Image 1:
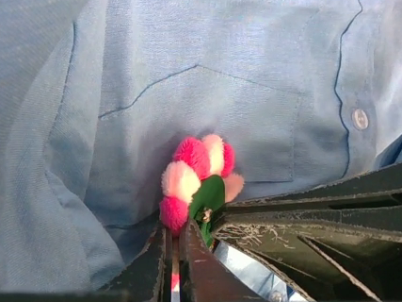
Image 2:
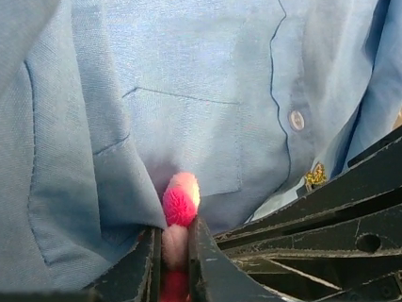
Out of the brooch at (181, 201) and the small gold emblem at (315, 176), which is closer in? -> the brooch
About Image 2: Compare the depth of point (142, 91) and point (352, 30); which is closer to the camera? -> point (142, 91)
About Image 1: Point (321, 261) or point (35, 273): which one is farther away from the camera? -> point (321, 261)
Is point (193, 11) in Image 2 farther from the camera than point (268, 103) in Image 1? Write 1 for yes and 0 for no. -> 0
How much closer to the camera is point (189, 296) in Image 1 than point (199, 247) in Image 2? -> 1.4 inches
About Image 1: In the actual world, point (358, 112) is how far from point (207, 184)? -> approx. 4.8 inches
